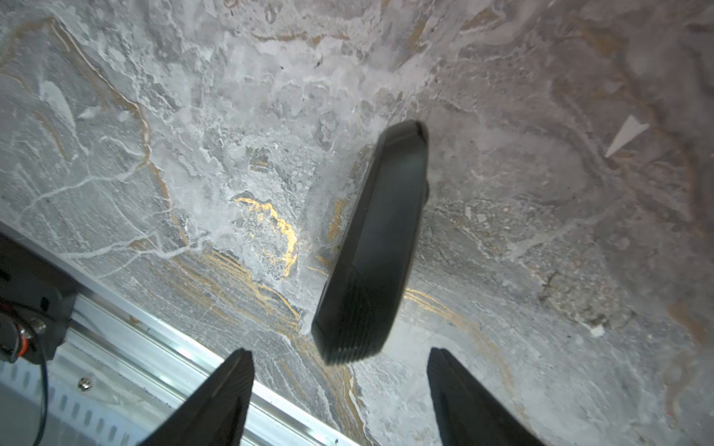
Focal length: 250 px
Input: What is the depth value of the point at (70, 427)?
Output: approximately 19.4 cm
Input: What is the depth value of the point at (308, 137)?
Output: approximately 12.8 cm
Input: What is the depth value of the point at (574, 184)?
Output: approximately 11.9 cm
